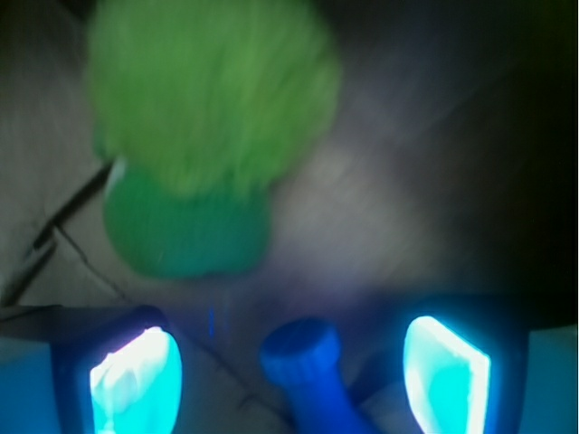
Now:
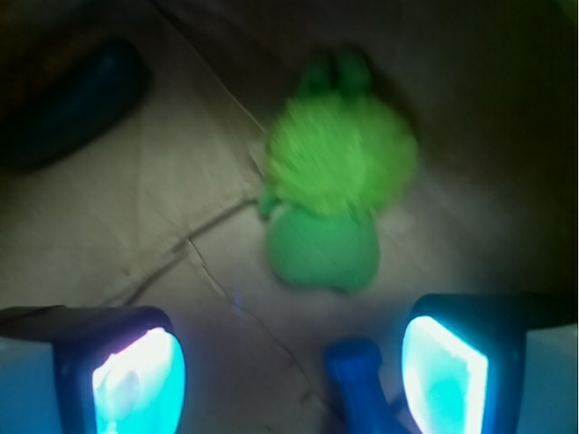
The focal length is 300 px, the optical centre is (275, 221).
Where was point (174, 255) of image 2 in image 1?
[38, 252]
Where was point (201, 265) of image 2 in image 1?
[77, 259]
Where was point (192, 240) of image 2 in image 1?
[60, 226]
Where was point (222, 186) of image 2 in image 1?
[83, 147]
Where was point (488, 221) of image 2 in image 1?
[449, 145]
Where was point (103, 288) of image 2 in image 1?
out of view
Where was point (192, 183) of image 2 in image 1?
[45, 149]
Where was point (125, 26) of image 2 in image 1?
out of view
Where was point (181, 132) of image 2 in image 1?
[24, 84]
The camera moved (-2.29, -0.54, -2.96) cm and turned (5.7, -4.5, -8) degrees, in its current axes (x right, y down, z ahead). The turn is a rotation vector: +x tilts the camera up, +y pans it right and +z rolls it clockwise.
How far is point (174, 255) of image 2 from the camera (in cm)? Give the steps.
Same point in image 1: (38, 252)
Lens distortion: too large to triangulate
Depth: about 11.5 cm
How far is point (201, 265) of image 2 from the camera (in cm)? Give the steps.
Same point in image 1: (77, 259)
Lens distortion: too large to triangulate
Depth: about 11.5 cm
